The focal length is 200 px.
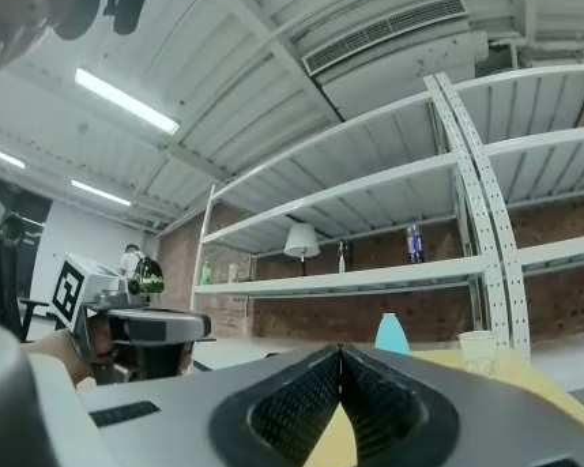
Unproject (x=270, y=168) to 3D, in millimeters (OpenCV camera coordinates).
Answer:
(-164, -464, 1470)

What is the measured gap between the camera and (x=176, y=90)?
1.905m

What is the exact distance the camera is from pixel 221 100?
6.728 feet

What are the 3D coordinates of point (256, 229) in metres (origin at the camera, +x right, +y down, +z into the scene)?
(-0.247, -0.029, 1.464)

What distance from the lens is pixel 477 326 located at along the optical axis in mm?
725

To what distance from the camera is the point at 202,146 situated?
2770mm

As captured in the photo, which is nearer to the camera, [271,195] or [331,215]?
[331,215]

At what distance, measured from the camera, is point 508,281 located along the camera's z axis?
1.259 feet

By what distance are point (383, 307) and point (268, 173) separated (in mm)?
1253

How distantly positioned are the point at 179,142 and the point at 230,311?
2.318 metres

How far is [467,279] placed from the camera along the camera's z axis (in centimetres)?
84.6

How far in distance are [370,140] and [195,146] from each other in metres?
2.536

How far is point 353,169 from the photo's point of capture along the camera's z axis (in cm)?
142.0

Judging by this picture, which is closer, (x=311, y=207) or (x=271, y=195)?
(x=311, y=207)

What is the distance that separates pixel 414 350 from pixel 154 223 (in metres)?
6.217

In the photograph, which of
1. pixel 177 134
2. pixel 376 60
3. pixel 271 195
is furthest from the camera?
pixel 177 134

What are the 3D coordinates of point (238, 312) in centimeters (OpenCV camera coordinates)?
(-61.5, 86.9, 225.3)

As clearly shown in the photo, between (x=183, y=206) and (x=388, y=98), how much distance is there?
449.6 centimetres

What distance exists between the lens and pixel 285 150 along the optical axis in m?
2.740

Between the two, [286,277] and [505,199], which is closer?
[505,199]

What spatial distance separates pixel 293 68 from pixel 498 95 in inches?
58.92

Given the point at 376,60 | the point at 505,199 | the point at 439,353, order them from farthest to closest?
the point at 376,60 > the point at 505,199 > the point at 439,353

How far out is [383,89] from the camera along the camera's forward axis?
4.586 ft
